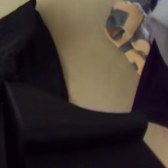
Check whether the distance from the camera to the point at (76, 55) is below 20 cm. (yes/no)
no
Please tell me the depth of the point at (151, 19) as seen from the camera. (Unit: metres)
roughly 0.121 m
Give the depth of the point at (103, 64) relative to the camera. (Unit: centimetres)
roughly 26.4 cm
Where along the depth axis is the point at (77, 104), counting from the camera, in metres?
roughly 0.259 m
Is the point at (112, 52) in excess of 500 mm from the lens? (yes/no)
no
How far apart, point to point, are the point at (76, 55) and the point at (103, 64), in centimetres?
roughly 3.8 cm
